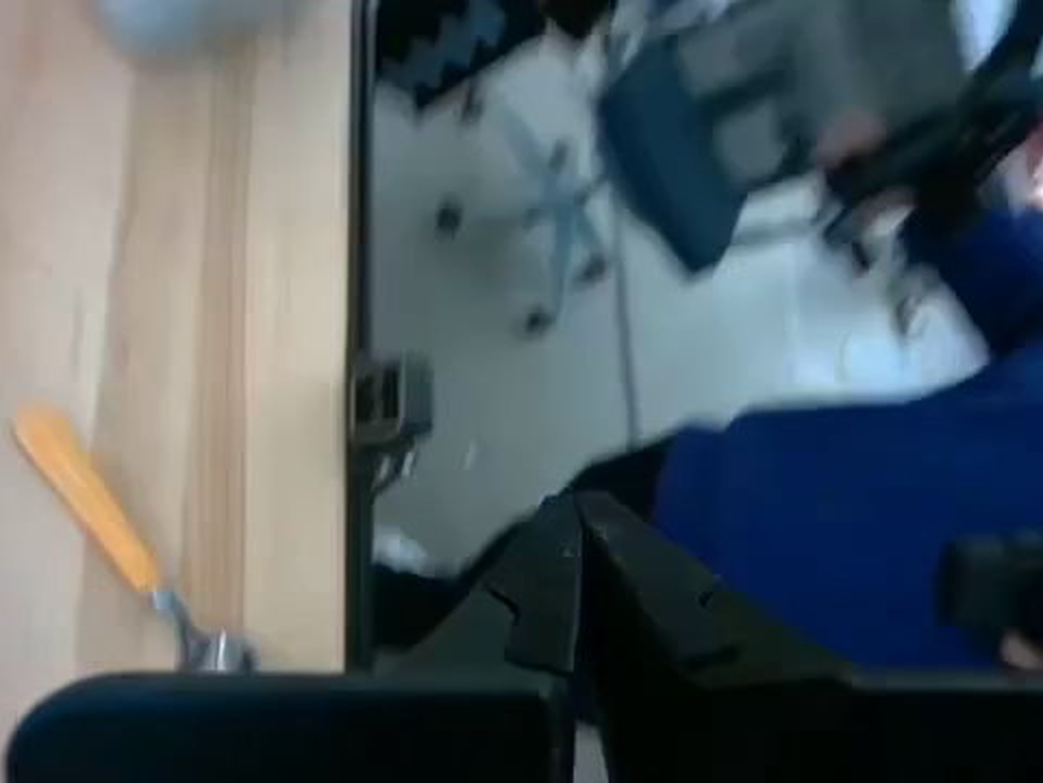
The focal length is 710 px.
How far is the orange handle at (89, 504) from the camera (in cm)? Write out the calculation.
True size ≈ 9.5 cm
Edges: (29, 407), (142, 590)
Size in the image = √((142 − 29)² + (590 − 407)²) = 215 px
Distance from the camera = focal length × true size ÷ size in the image = 710 × 9.5 ÷ 215 = 31.4 cm
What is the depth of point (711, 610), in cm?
6.9
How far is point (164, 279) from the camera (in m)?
0.367
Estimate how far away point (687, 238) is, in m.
1.657
